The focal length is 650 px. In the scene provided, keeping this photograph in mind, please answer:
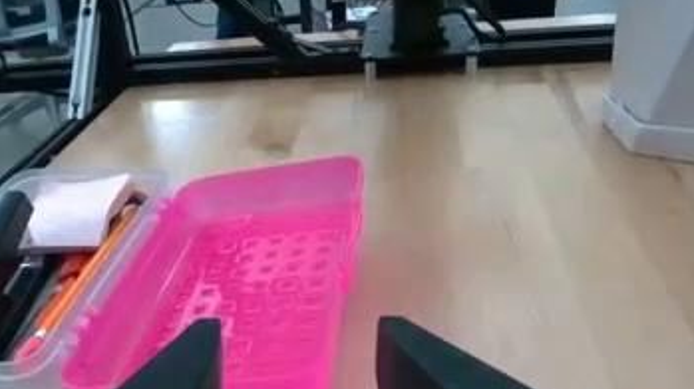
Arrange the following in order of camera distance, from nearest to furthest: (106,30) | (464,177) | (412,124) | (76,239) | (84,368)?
(84,368) → (76,239) → (464,177) → (412,124) → (106,30)

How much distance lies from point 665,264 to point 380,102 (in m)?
0.342

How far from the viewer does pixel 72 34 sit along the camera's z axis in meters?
0.764

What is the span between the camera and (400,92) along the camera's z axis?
697mm

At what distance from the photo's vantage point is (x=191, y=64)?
30.86 inches

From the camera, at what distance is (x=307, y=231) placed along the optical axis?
43.5 centimetres

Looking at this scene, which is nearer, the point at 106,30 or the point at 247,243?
the point at 247,243

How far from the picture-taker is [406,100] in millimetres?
677

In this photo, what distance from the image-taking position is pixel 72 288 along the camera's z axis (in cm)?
35.6

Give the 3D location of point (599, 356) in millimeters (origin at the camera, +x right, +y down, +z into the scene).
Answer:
(123, 81, 333)

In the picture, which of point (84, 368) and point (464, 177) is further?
point (464, 177)

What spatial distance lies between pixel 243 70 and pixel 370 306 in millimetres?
469

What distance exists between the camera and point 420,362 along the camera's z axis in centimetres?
8.9

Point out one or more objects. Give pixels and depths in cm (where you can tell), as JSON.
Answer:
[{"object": "pale notepad", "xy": [78, 205], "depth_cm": 43.4}, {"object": "orange pencil", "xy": [88, 262]}]

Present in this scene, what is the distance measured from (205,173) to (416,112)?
220 mm

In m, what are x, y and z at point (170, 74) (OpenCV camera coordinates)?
(-0.220, -0.149, 0.786)

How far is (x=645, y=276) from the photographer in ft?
1.284

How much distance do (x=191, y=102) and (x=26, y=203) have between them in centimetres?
34.5
